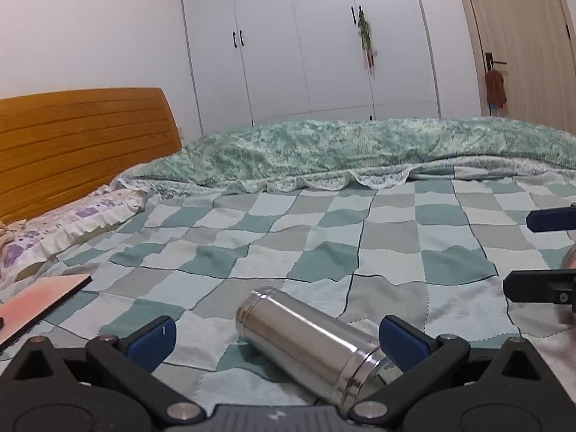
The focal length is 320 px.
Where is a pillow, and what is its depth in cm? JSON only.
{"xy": [88, 217], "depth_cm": 82.3}
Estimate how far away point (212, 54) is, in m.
2.089
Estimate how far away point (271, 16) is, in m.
1.847
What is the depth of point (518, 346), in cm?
7.5
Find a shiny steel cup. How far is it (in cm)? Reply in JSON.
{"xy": [331, 358], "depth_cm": 21.1}
